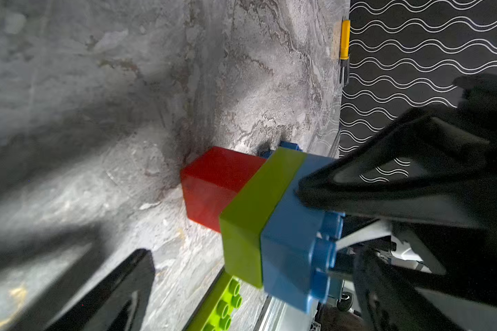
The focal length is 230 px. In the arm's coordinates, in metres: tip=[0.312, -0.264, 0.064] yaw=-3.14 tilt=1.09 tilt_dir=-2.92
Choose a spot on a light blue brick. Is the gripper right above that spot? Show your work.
Light blue brick: pixel (289, 250)
Spot straight below the gripper: (254, 262)
Offset right in the picture ≈ 0.002 m
Offset up in the picture ≈ 0.010 m
Picture right, in the arm's axes = (cos(yaw), sin(yaw)) = (cos(-3.14), sin(-3.14)) = (-1.000, -0.002)
Picture up, in the arm's axes = (-sin(yaw), cos(yaw)) = (0.002, -1.000)
Move = offset right · picture right + offset up · picture up = 0.002 · (-1.000, -0.002) + 0.010 · (0.002, -1.000) = (-0.002, -0.010) m
Target = tip + move = (0.312, -0.264) + (-0.002, -0.010) = (0.310, -0.274) m
Distance to move = √((-0.002)² + (-0.010)²) = 0.010 m
Lined up (within 0.02 m)? 0.010 < 0.02, so yes
